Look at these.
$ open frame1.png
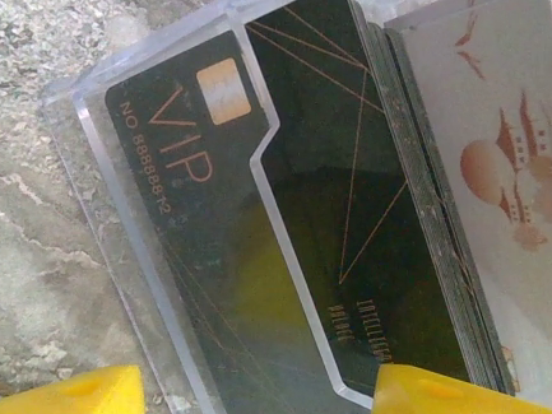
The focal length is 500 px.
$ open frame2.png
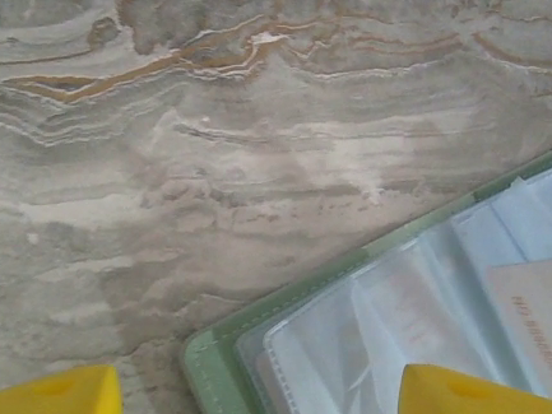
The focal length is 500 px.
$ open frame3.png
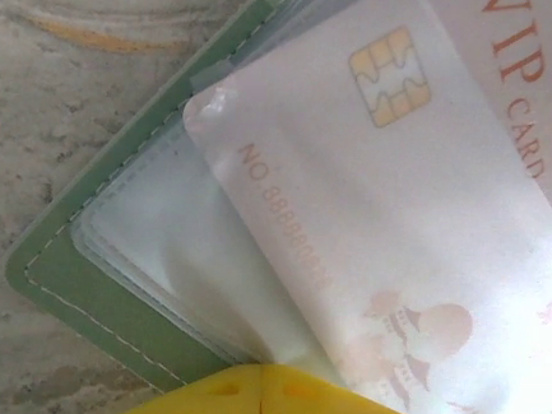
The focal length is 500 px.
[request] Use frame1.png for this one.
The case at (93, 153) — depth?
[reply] roughly 11.1 centimeters
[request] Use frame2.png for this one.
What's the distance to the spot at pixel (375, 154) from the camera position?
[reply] roughly 15.2 centimeters
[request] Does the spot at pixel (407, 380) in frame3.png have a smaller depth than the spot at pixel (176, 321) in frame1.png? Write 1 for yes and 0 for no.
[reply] 1
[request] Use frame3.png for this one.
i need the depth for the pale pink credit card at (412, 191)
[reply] roughly 7.5 centimeters
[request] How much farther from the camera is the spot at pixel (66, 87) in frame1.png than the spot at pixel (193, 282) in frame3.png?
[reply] 3.0 centimeters
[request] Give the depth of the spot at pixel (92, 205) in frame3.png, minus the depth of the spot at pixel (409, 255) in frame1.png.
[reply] -2.0 centimeters
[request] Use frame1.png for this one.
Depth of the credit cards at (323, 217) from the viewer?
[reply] roughly 9.9 centimeters
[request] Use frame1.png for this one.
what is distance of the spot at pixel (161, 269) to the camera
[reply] roughly 11.7 centimeters
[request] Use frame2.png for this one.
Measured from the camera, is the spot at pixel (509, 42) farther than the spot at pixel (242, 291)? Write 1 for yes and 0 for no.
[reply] 1
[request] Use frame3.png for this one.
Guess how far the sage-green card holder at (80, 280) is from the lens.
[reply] roughly 7.7 centimeters
